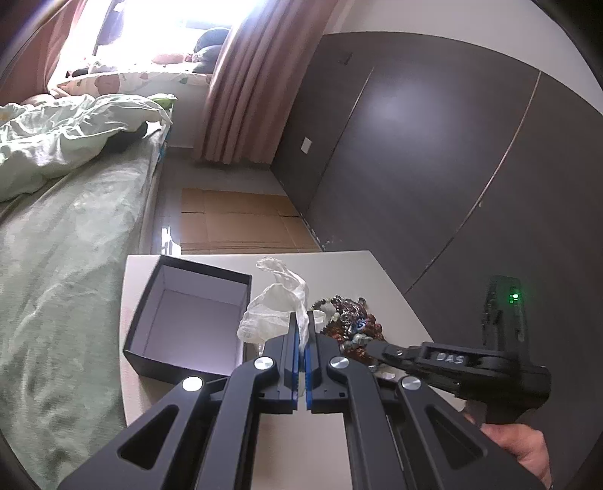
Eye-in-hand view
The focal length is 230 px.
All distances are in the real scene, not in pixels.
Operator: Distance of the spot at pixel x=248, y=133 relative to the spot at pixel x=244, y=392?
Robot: In the real scene, the spot at pixel x=244, y=392 and the spot at pixel x=248, y=133 are separated by 168.5 centimetres, point to point.
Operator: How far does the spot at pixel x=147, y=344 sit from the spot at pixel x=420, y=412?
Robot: The direct distance between the spot at pixel x=420, y=412 and the spot at pixel x=147, y=344 works out to 25.0 centimetres.
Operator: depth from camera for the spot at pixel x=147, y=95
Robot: The distance from the camera to the spot at pixel x=147, y=95 comes out to 97.7 centimetres.
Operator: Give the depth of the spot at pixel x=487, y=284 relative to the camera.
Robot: In camera coordinates, the spot at pixel x=487, y=284 has a depth of 52.0 centimetres.
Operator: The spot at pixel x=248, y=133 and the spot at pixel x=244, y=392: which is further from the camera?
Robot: As for the spot at pixel x=248, y=133 and the spot at pixel x=244, y=392, the farther away is the spot at pixel x=248, y=133.
